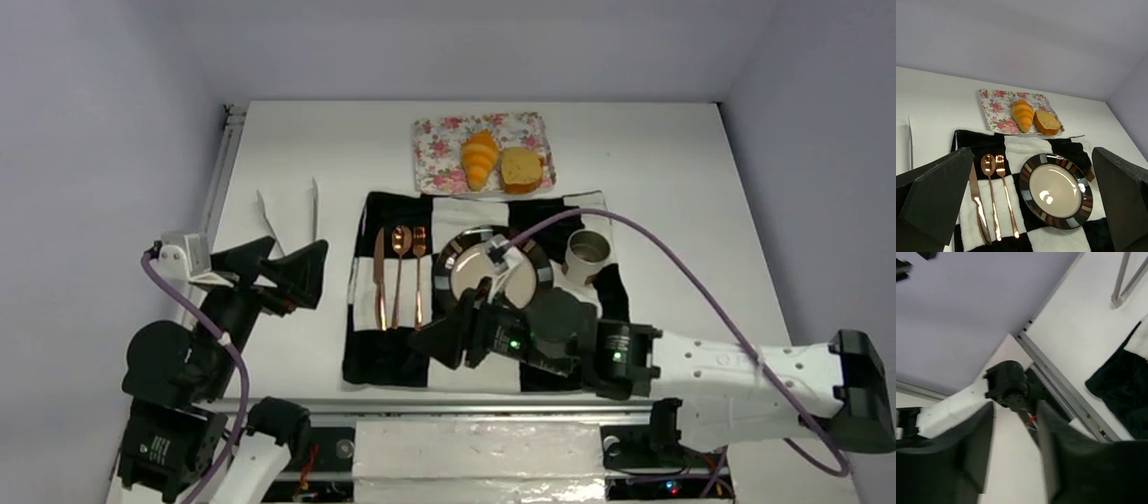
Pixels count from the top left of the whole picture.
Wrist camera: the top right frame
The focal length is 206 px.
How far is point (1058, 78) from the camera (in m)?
0.906
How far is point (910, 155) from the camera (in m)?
0.470
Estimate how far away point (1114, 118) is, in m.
1.041
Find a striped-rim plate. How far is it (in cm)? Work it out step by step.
Position in the image: (1025, 178)
Edges: (1026, 161), (1086, 221)
Apparent span = √((1086 - 1026)² + (221 - 161)²) = 85 px
Actual span ≈ 22.0 cm
Distance from the camera = focal length × actual span / apparent span = 206 × 22.0 / 85 = 53.3 cm
